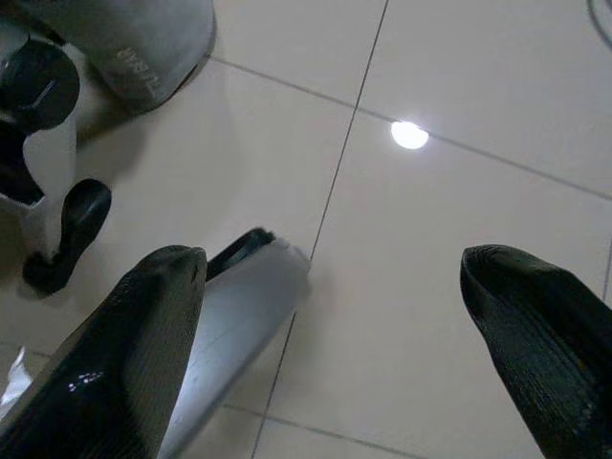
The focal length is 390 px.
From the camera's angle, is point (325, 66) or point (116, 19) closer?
point (116, 19)

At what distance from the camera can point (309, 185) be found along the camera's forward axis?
2.184ft

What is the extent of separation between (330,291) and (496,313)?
1.844ft

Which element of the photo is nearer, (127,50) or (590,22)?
(127,50)

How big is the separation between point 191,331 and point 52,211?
1.683 feet

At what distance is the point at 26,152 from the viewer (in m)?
0.391

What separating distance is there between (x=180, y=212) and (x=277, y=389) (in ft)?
1.058

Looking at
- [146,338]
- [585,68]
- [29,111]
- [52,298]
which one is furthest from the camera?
[585,68]

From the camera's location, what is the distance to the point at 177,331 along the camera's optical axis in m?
0.081

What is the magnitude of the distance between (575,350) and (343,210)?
23.94 inches

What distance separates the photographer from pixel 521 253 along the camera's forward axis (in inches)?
3.35

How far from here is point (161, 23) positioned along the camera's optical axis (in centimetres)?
51.1

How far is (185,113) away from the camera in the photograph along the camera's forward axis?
0.657 meters

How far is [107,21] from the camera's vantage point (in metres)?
0.447

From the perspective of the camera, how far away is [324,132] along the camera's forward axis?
0.684 m

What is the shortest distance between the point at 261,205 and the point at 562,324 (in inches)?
23.64

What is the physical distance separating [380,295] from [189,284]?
588mm

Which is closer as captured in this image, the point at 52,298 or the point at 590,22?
the point at 52,298

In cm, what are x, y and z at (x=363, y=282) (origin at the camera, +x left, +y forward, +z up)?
(-9.7, 65.0, -9.1)

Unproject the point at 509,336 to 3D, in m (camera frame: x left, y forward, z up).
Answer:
(-0.042, 0.080, -0.022)

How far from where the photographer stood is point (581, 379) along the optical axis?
0.200ft

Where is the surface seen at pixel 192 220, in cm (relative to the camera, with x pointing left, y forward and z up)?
(18.5, 63.7, 1.2)

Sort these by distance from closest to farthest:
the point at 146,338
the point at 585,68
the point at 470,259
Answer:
1. the point at 146,338
2. the point at 470,259
3. the point at 585,68
